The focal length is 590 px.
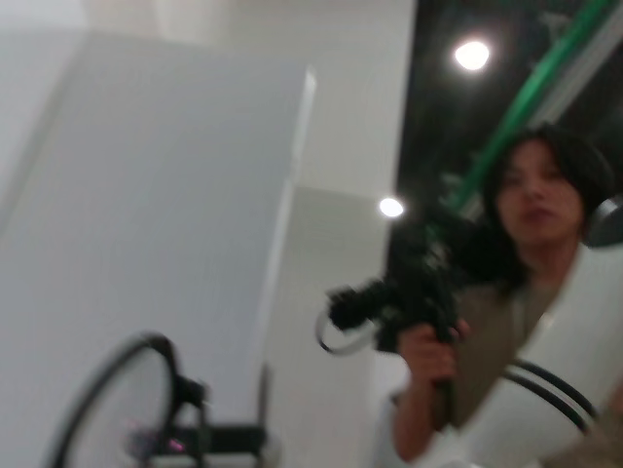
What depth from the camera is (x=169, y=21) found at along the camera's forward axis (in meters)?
1.432

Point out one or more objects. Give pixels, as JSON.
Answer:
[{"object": "black glasses", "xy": [128, 400]}]

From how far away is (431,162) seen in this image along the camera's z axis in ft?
14.170

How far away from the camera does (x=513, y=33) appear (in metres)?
3.166

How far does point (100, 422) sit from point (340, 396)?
1046 mm

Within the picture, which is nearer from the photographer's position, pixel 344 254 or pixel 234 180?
pixel 234 180

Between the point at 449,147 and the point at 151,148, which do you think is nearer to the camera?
the point at 151,148

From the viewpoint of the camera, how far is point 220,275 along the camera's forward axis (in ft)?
2.643

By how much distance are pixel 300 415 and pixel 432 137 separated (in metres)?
2.873

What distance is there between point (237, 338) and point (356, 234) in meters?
1.148

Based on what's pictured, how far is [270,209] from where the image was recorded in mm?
851

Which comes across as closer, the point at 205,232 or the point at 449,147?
the point at 205,232

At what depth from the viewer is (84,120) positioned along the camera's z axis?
2.882ft

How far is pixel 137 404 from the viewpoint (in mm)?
736

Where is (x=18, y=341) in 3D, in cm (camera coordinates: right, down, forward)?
(-35.8, 13.2, 75.1)

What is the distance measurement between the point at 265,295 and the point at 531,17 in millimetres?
2804

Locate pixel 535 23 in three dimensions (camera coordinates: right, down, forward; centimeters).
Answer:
(118.1, -108.9, 306.6)

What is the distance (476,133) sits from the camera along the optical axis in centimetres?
395.0
